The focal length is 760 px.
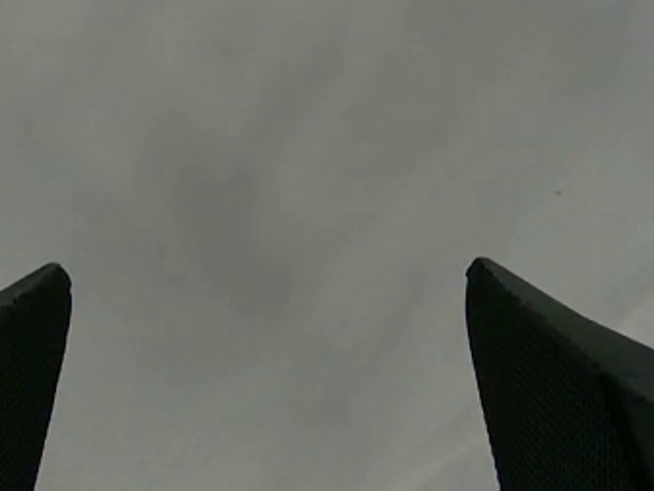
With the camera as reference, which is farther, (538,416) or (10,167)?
(10,167)

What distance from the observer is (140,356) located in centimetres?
26.1

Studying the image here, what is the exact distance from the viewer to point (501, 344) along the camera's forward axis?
0.132 metres

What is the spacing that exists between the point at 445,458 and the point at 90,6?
19.8 cm

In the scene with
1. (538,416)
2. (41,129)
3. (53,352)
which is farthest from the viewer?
(41,129)

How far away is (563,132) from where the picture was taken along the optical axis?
10.45 inches

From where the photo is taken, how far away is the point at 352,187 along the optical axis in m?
0.261

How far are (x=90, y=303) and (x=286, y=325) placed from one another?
0.068 m

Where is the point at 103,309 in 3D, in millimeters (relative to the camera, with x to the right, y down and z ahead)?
(-77, 22, 258)

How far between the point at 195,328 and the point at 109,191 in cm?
5.5

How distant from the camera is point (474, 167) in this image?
0.264m

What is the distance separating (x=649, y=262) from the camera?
271 millimetres

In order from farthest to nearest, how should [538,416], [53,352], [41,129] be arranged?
[41,129] → [53,352] → [538,416]

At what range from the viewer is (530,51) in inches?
10.32

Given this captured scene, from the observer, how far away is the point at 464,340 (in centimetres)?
26.9

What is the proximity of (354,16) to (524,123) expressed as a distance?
0.069 metres

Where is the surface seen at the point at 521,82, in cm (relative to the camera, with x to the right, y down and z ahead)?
(6.6, -5.6, 26.3)

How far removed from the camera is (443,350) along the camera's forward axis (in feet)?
0.881

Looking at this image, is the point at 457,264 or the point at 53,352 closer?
the point at 53,352

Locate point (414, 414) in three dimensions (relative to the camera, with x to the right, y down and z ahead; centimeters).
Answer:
(2.9, 5.8, 26.9)

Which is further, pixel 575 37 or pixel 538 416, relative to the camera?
pixel 575 37

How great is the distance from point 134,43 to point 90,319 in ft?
0.314

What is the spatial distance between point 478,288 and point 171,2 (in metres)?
0.160
